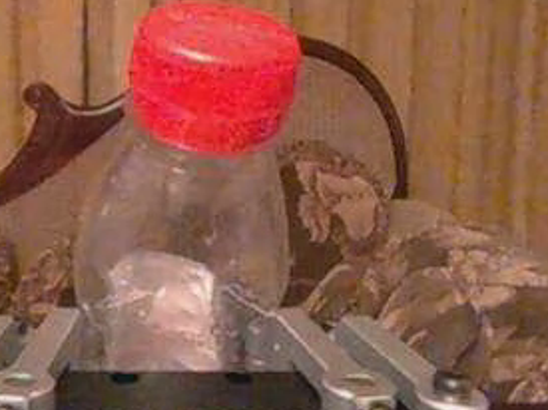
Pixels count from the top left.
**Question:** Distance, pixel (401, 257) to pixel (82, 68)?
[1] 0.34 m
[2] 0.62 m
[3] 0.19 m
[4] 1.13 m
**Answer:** [4]

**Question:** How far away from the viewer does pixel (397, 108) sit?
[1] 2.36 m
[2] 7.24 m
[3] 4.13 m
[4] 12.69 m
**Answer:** [1]

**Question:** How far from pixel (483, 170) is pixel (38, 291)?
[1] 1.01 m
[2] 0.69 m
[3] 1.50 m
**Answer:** [3]

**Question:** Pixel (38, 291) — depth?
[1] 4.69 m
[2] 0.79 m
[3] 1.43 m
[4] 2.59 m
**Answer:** [3]

